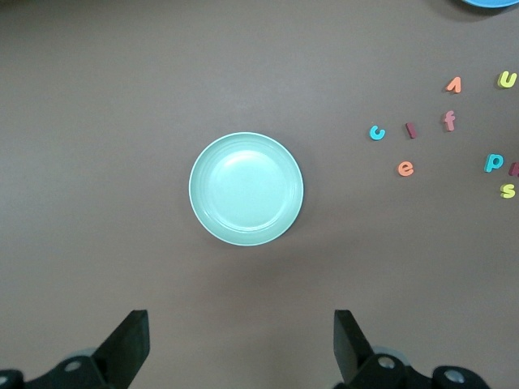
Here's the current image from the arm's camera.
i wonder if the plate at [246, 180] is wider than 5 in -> Yes.
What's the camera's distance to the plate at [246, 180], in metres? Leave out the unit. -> 0.557
